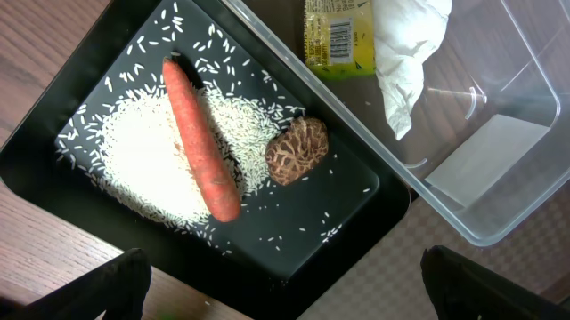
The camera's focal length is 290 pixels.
Query: the carrot, width
Use inches. Answer in JSON.
Result: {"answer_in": 1}
